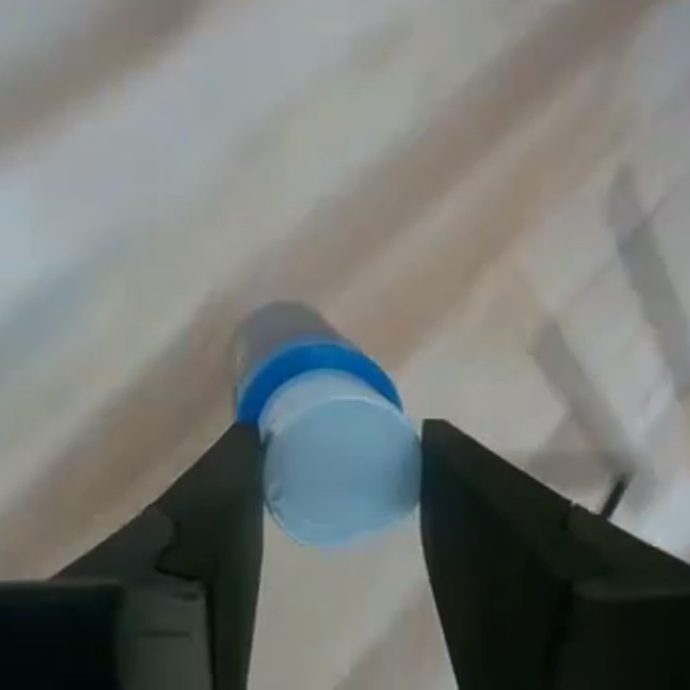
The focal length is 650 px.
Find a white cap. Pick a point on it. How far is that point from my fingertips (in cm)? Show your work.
Where the fingertips would meet: pixel (349, 450), depth: about 11.0 cm
White cap: pixel (340, 437), depth: about 10.3 cm
Forward = object depth - fingertip depth = 10.3 - 11.0 = -0.7 cm
Right of the fingertips: about -0.2 cm
Down from the fingertips: about -0.3 cm
Straight-line distance = sqrt(forward^2 + right^2 + down^2) = sqrt((-0.7)^2 + (-0.2)^2 + (-0.3)^2) = 0.8 cm
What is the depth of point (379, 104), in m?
0.32
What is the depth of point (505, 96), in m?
0.34
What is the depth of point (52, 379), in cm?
26.0
